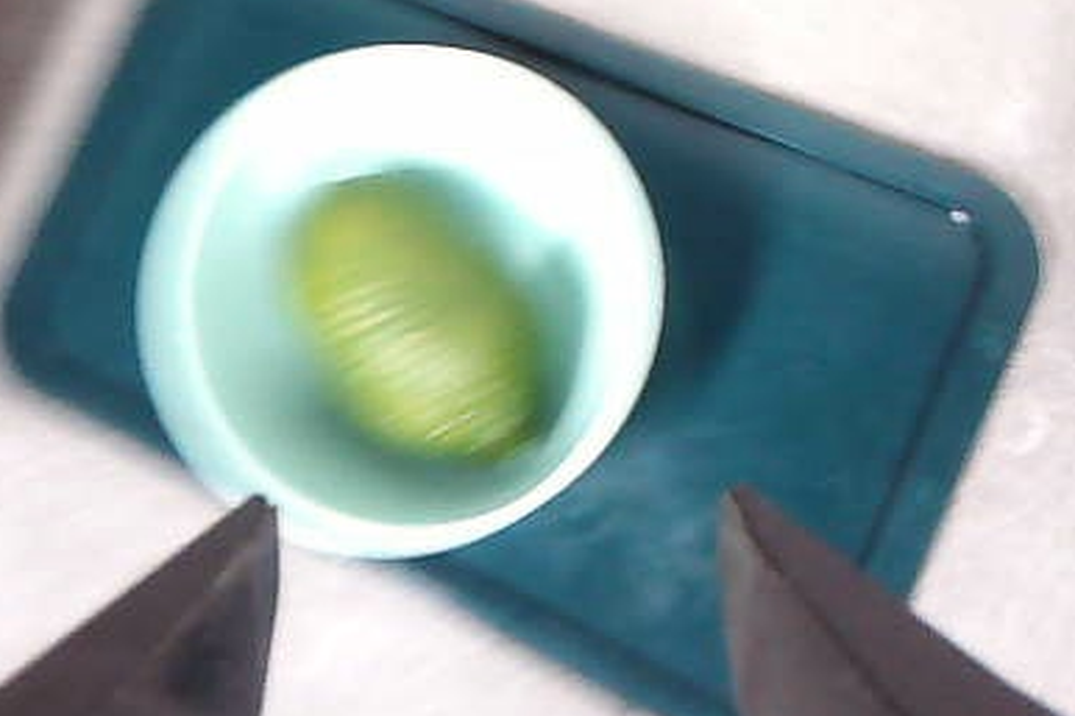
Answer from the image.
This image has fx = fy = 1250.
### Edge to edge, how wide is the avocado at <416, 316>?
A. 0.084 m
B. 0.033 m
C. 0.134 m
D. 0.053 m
D.

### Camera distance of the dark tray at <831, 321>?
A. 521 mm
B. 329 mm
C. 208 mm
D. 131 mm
B.

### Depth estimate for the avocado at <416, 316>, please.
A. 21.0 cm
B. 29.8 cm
B.

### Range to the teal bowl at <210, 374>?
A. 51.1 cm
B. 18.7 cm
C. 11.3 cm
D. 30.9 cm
D.

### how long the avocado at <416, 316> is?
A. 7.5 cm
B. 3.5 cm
A.

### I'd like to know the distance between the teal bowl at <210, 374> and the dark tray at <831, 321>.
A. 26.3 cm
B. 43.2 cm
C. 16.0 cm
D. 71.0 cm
C.

